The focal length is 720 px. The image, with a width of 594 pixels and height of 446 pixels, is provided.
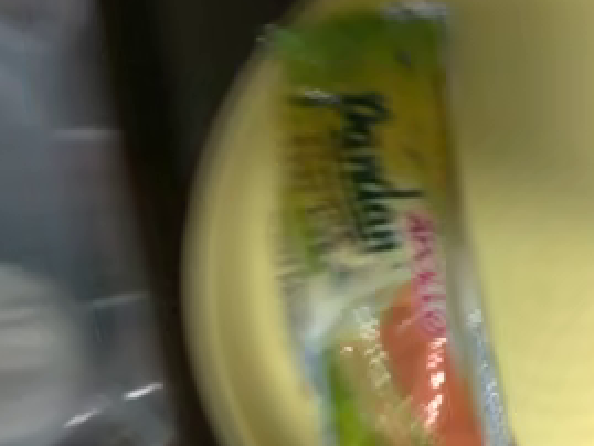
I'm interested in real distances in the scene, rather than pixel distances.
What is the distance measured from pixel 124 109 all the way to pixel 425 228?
83 mm

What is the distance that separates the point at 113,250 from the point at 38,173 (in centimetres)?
2.7

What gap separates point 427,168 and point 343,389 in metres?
0.057

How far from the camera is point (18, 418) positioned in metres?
0.198

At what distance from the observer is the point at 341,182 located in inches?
6.65

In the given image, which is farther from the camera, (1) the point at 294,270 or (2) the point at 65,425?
(2) the point at 65,425

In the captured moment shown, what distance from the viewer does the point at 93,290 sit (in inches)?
7.73

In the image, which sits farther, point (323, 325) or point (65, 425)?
point (65, 425)

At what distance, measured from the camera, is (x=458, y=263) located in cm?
17.2

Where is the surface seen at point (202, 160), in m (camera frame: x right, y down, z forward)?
(-0.023, -0.016, 0.195)

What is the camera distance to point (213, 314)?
180 millimetres

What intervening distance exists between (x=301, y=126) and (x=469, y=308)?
0.059 meters

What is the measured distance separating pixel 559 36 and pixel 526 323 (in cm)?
7.4

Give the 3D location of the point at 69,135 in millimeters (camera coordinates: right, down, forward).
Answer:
(-56, -22, 198)

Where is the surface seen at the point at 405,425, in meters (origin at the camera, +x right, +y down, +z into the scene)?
(0.027, 0.050, 0.174)

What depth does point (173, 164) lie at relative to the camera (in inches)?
7.72

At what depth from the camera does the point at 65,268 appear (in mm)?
198

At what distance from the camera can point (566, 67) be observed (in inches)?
6.90

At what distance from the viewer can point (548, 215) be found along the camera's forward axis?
0.580 feet

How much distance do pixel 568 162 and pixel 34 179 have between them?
13.6 cm
